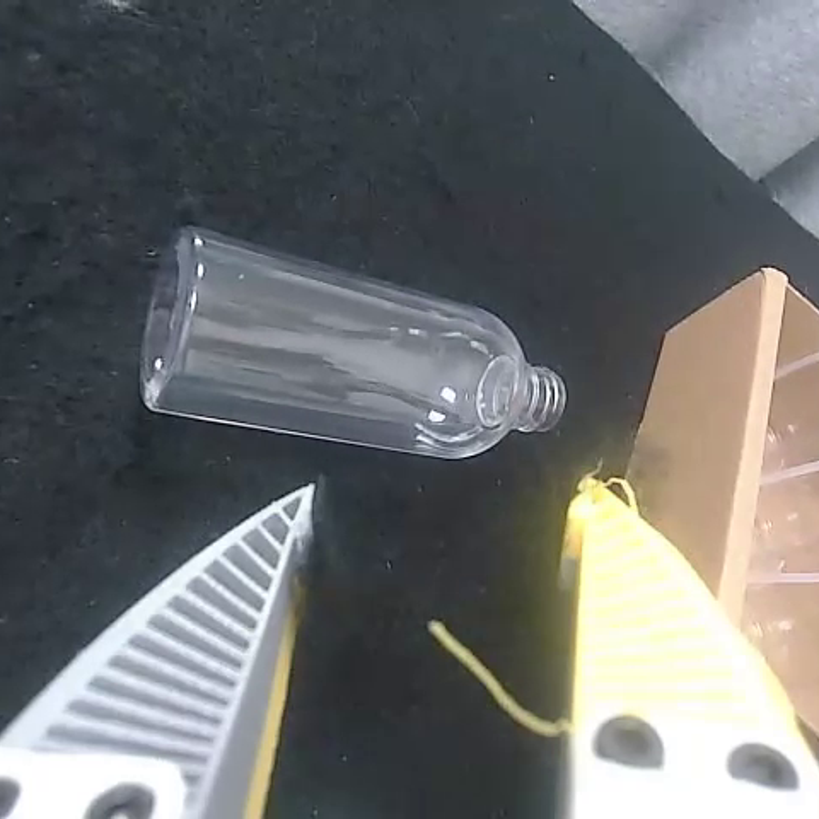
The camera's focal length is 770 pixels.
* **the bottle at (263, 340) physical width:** 4.0 cm
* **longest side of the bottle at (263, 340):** 11.1 cm
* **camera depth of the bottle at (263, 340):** 16.9 cm
